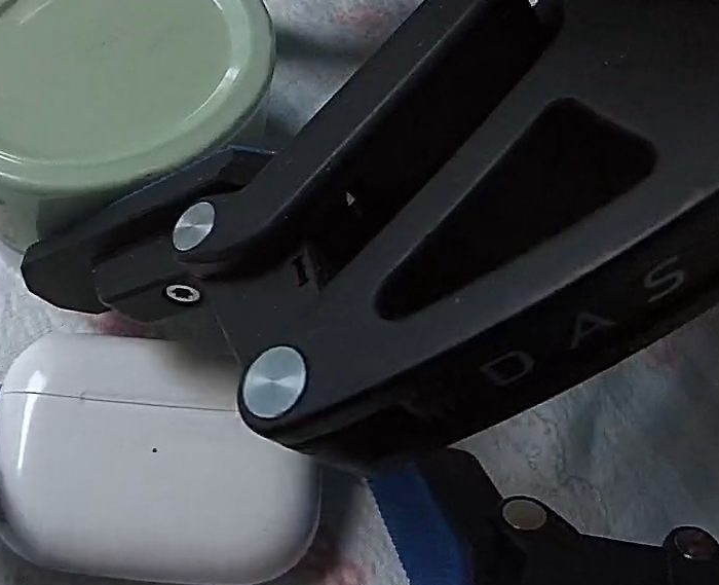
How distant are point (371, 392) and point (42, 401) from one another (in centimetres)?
6.2

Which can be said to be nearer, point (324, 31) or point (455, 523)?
point (455, 523)

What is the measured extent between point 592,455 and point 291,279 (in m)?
0.095

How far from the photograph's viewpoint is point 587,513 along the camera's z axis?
0.130m

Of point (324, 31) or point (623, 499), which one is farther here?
point (324, 31)

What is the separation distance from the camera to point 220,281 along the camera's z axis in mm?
82

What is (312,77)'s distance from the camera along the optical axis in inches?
6.17

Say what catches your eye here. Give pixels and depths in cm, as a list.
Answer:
- white earbud case (151, 482): 9.4 cm
- green-lidded jar (98, 71): 9.8 cm

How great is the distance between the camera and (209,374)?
104 mm

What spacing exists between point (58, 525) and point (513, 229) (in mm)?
79

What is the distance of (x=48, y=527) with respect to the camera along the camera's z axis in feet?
0.286

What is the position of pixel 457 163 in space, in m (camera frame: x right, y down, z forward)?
(0.010, -0.013, 0.063)

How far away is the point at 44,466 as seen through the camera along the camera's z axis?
0.089m

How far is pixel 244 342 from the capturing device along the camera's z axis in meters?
0.075

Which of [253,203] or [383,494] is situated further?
[383,494]

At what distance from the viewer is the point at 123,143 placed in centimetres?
9.3

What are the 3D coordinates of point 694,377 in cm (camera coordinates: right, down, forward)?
(9.1, 2.4, 15.2)
